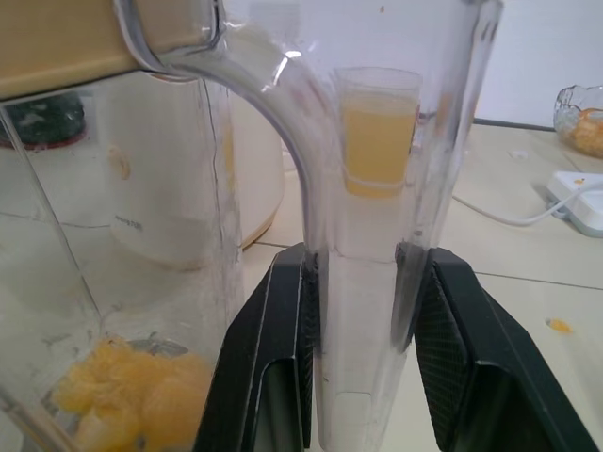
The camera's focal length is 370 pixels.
whats closer to the camera point column 161, row 372 or point column 268, row 282
Point column 268, row 282.
From where this photo was taken, how far away is point column 428, row 317?
7.3 cm.
What's the range from the camera to point column 396, row 336?
8.1 cm.
How far away from the viewer does point column 395, row 324 sit?
7.9 cm.
distance point column 268, row 282 and point column 395, row 324
2.9 cm.
What distance separates point column 161, row 372 from point column 428, row 317?
11.7 cm.
